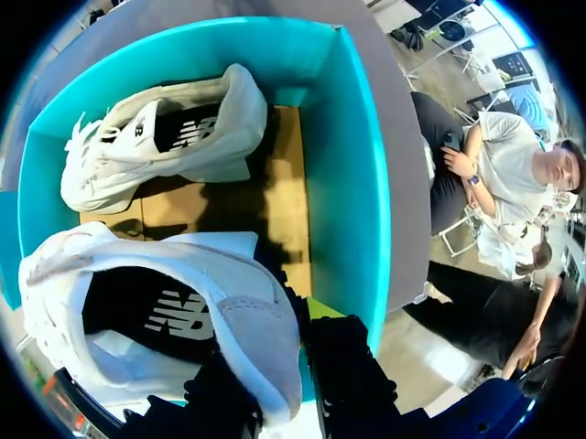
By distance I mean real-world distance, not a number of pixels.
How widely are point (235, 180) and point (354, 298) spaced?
168mm

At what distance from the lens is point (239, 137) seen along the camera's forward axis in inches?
4.93

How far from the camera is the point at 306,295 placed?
0.239 m

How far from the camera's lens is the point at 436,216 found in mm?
596

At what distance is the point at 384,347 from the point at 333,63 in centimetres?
184.2

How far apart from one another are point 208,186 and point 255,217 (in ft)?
0.221

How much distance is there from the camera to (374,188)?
10.3 cm

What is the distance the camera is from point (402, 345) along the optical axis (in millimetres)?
1333

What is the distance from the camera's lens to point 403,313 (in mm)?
1289

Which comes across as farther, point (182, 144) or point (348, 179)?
point (182, 144)

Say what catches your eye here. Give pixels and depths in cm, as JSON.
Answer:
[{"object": "shoebox", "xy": [352, 183], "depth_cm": 12.5}]

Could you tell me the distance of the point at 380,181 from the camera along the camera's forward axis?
9.9cm

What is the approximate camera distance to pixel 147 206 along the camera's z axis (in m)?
0.191

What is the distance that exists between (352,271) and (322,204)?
73 mm

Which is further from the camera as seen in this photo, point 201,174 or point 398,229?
point 398,229

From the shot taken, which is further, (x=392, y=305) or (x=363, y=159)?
(x=392, y=305)

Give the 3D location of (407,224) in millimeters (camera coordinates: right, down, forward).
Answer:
(192, 1, 279)

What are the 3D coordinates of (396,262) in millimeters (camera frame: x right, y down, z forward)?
(171, 64, 279)
